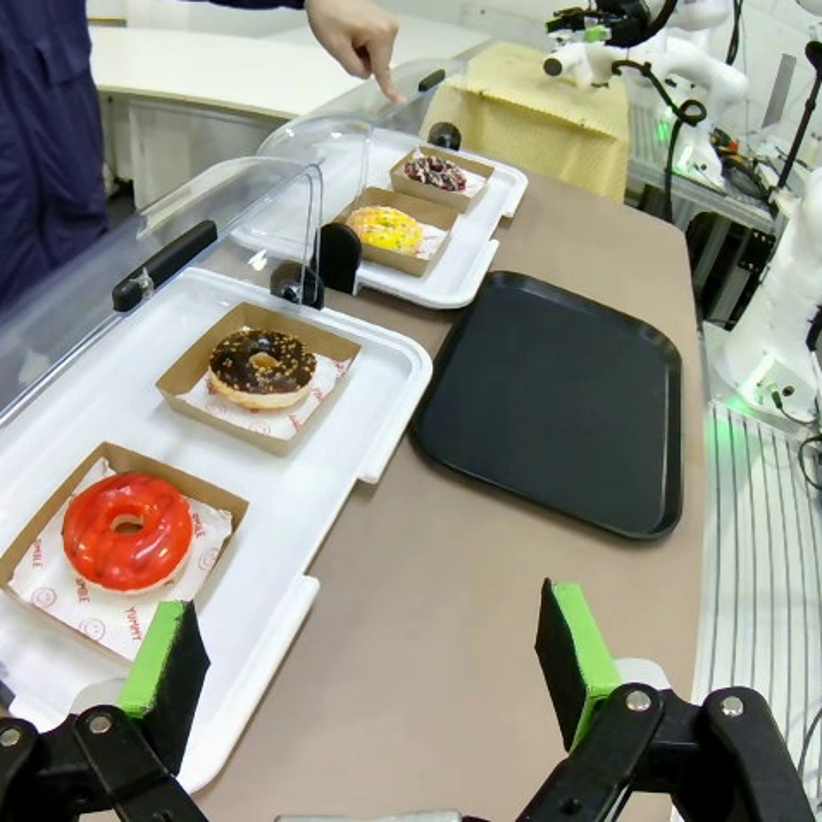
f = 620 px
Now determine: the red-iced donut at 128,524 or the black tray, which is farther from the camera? the black tray
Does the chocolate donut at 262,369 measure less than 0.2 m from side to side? yes
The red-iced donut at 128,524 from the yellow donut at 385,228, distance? 0.501 m
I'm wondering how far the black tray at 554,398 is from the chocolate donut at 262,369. 0.291 m
